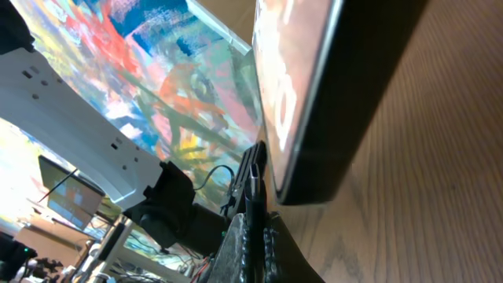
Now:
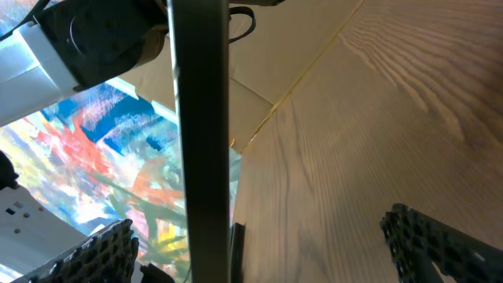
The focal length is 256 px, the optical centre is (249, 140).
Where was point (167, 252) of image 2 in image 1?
[188, 160]
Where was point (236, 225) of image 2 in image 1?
[261, 143]
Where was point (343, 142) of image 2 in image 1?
[415, 64]
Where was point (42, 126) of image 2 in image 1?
[69, 11]
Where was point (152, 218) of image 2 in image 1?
[176, 126]
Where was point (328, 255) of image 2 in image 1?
[368, 188]
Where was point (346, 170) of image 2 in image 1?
[414, 97]
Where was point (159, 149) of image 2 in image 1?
[189, 54]
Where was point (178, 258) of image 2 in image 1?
[197, 166]
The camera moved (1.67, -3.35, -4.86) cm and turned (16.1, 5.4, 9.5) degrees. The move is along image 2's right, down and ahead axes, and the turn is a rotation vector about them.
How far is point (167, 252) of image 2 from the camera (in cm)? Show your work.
Same point in image 1: (188, 160)
Lens distortion: small
Without the rotation = (188, 160) rotated by (-16.1, -5.4, -9.5) degrees = (167, 251)
Shift in y = 251 − 252 = -1 px, too small to triangulate
Depth by eye ≈ 127.4 cm
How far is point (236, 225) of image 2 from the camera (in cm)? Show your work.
Same point in image 1: (261, 143)
Lens distortion: small
Without the rotation = (261, 143) rotated by (-16.1, -5.4, -9.5) degrees = (243, 217)
Shift in y = 217 − 225 = -8 px, too small to triangulate
Depth by eye ≈ 54.8 cm
